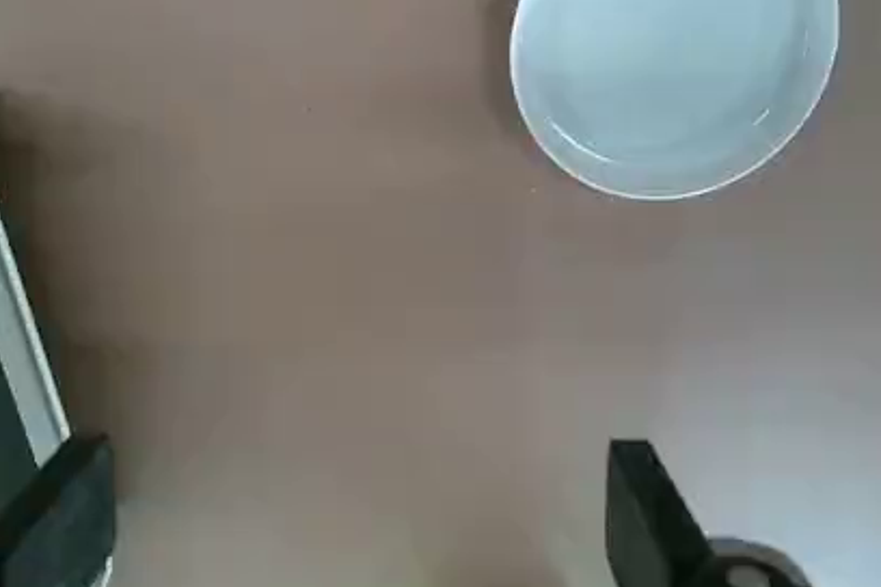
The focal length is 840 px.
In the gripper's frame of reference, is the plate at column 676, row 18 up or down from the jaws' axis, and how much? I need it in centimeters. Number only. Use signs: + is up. 10.2
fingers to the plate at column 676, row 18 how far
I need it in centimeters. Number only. 38.8
